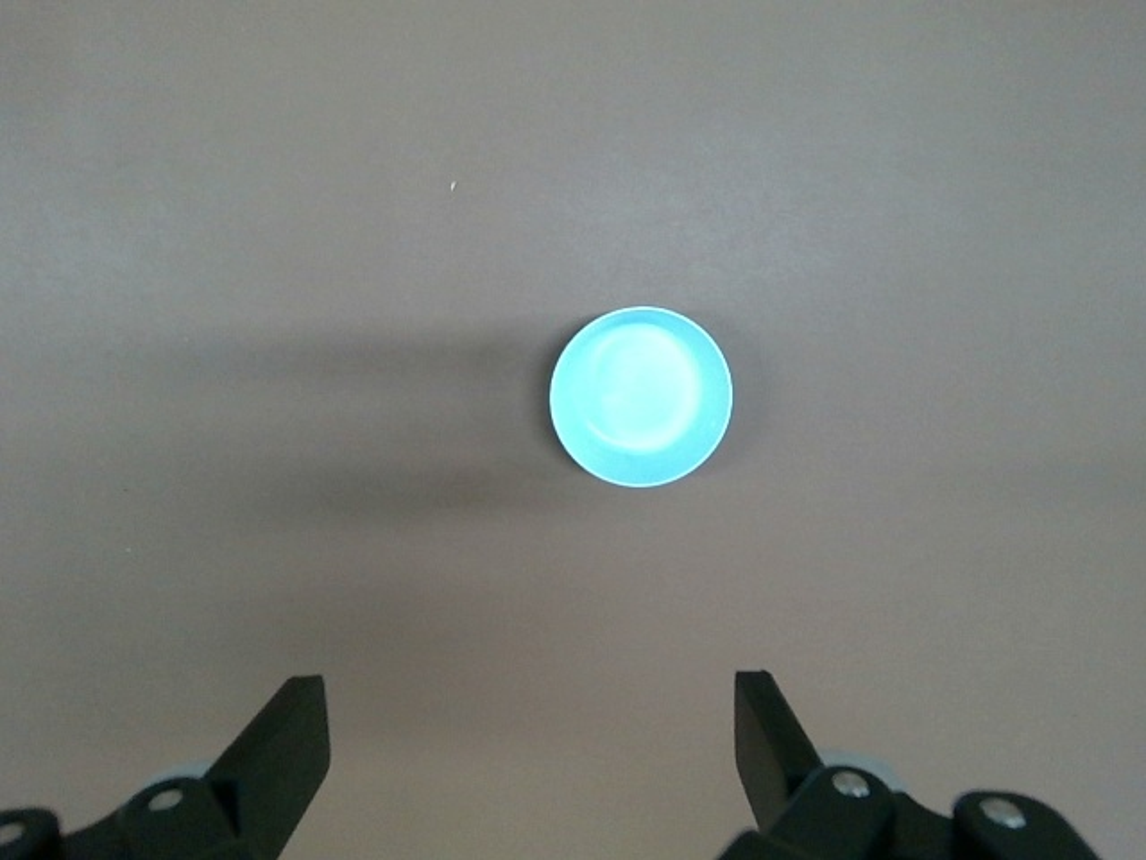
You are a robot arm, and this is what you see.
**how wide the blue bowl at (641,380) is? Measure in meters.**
0.124 m.

